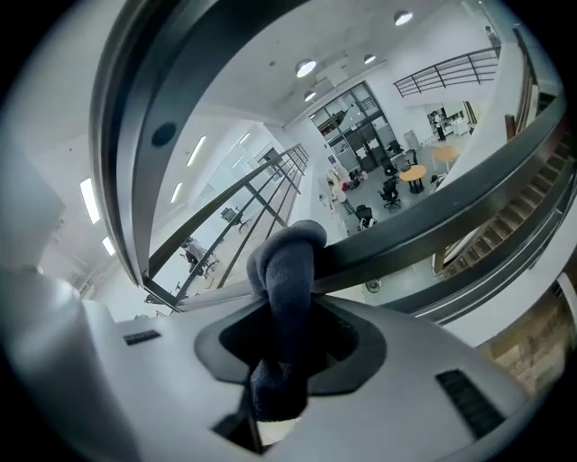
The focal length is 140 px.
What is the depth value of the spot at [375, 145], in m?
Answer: 6.748
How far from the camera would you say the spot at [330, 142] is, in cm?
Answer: 730.1
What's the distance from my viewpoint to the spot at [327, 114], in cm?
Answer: 641.3
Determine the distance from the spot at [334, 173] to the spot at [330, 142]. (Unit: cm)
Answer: 195.1
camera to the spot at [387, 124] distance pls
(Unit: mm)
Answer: 5845
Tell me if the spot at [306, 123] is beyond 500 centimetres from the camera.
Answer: yes
